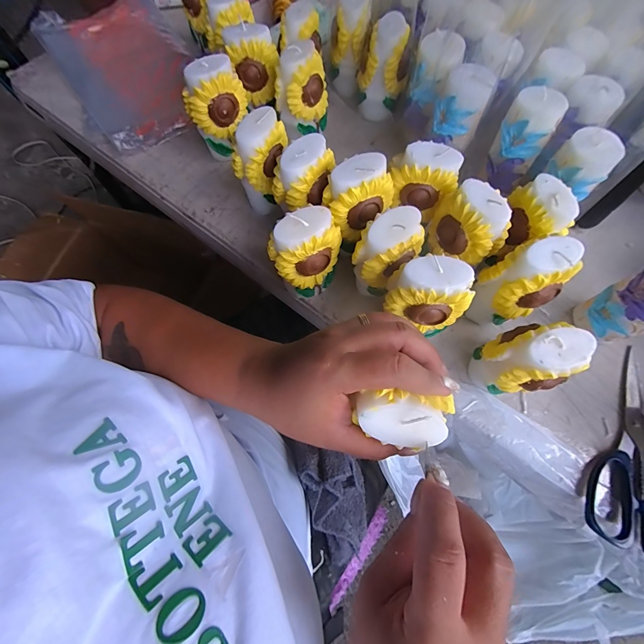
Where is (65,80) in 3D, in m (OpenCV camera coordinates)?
(-0.391, -0.368, 0.496)

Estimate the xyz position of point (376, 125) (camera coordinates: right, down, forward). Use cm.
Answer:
(7.6, -27.5, 45.6)

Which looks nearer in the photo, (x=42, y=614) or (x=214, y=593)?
(x=42, y=614)

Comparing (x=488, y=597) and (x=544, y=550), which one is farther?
(x=544, y=550)

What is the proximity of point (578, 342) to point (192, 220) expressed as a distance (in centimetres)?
41.1

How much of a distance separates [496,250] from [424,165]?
0.343 feet

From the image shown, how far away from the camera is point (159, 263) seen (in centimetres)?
82.4

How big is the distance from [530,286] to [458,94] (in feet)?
0.687

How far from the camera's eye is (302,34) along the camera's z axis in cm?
39.2

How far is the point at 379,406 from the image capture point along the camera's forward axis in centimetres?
18.5

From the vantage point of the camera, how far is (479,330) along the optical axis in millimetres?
341

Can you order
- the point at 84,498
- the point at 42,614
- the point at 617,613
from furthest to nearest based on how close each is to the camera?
the point at 617,613 → the point at 84,498 → the point at 42,614

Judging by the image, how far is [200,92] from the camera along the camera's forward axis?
349mm

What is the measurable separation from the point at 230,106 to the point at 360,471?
1.514 feet

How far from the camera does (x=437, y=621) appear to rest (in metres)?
0.136

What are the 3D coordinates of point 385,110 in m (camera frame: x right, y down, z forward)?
(0.086, -0.286, 0.441)

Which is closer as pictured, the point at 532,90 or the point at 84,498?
the point at 84,498

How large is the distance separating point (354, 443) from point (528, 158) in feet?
1.162

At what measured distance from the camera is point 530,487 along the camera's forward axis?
0.314 metres

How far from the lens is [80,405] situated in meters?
0.188

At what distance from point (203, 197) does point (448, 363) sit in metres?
0.350

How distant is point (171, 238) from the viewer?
30.88 inches

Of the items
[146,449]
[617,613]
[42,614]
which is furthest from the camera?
[617,613]
